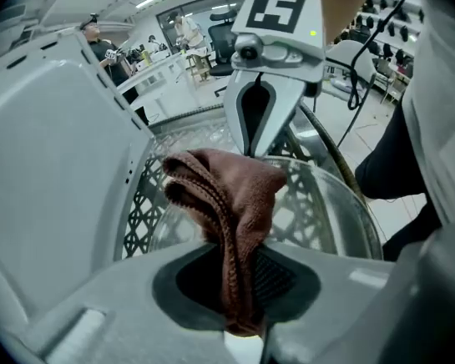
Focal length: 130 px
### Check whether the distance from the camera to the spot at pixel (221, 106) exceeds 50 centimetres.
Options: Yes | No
No

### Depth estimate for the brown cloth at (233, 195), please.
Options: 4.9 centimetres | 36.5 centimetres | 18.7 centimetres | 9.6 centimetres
9.6 centimetres

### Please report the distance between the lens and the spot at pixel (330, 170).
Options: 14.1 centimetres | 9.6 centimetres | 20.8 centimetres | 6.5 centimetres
14.1 centimetres

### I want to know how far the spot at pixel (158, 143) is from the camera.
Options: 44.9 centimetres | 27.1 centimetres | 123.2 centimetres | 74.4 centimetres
27.1 centimetres

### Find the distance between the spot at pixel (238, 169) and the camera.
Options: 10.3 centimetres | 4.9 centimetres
10.3 centimetres

